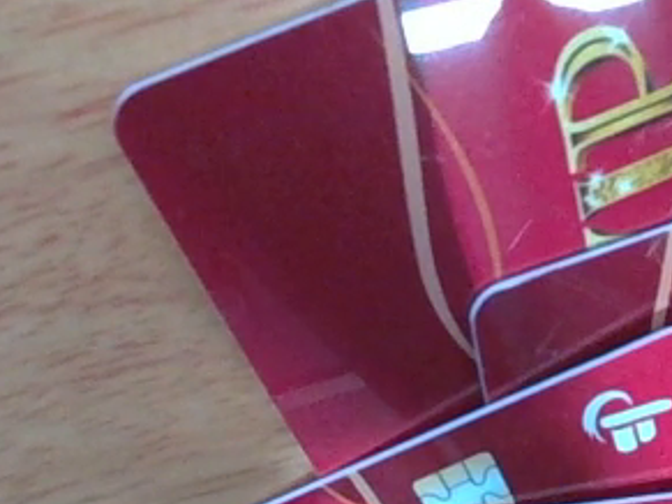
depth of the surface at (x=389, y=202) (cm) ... 6.8
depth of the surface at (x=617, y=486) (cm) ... 9.3
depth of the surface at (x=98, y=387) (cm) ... 7.3
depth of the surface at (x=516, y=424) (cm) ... 8.4
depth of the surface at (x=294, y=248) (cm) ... 6.9
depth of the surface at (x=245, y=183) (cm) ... 6.5
